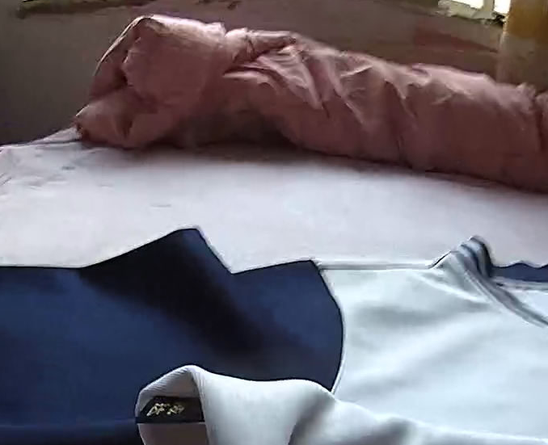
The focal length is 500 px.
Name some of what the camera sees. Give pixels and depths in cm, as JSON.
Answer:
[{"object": "crumpled pink quilt", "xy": [406, 120], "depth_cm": 86.6}]

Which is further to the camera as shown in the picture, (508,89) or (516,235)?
(508,89)

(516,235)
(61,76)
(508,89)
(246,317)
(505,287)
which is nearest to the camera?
(246,317)

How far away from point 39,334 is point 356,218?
379 millimetres

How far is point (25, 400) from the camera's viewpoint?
0.206m

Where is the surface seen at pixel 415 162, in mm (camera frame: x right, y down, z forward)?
(255, -116, 876)

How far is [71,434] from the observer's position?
0.586 feet

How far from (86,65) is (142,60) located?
50.3cm

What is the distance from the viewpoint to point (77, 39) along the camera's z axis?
3.842 ft

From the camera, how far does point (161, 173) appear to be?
2.202ft

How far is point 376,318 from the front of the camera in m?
0.340

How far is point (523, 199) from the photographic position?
0.812 meters

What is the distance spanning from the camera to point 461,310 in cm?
36.9

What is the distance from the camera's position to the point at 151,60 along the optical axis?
2.570ft

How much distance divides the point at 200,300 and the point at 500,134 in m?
0.787

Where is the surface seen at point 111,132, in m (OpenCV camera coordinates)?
(-0.273, -0.164, 0.818)

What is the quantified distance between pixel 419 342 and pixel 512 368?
6.9 centimetres
